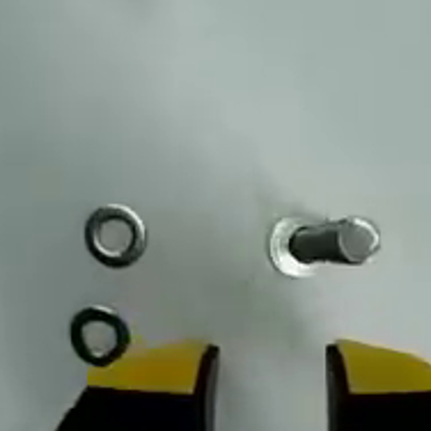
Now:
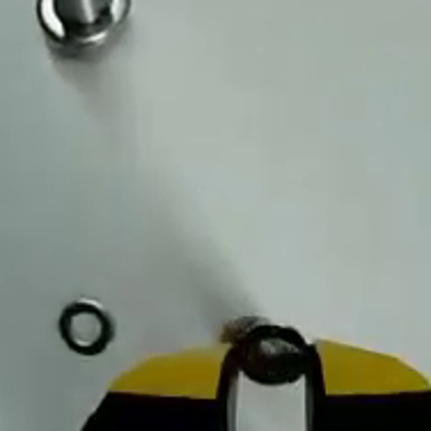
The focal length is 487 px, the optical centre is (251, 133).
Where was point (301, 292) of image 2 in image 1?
[351, 197]
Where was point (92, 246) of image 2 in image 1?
[119, 148]
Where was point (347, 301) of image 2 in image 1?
[401, 208]
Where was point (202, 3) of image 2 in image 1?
out of view
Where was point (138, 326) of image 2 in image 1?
[171, 237]
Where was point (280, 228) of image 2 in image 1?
[327, 126]
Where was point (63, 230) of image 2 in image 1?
[87, 132]
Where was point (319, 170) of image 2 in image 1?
[366, 67]
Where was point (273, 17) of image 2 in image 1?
out of view
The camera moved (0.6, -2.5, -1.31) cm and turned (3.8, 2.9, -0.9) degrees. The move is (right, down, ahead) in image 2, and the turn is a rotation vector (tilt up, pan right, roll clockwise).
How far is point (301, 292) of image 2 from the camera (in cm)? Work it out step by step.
Same point in image 1: (351, 197)
Lens distortion: too large to triangulate
Estimated depth ≈ 16.3 cm
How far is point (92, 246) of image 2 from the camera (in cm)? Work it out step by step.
Same point in image 1: (119, 148)
Lens distortion: too large to triangulate
Estimated depth ≈ 15.7 cm
